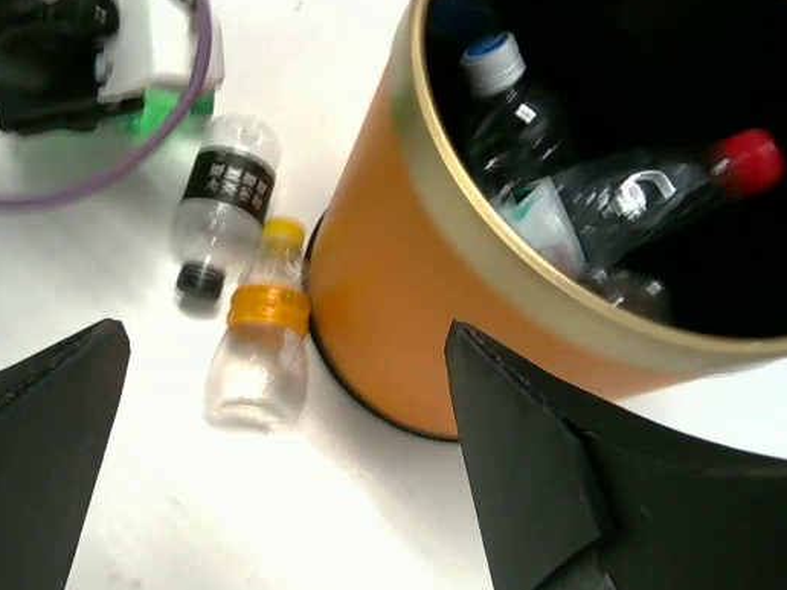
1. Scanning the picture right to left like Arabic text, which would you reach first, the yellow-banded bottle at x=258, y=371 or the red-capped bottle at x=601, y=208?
The red-capped bottle
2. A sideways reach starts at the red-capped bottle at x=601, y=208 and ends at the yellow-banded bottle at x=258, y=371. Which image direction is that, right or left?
Left
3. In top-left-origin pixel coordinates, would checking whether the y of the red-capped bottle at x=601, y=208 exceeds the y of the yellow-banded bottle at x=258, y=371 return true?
No
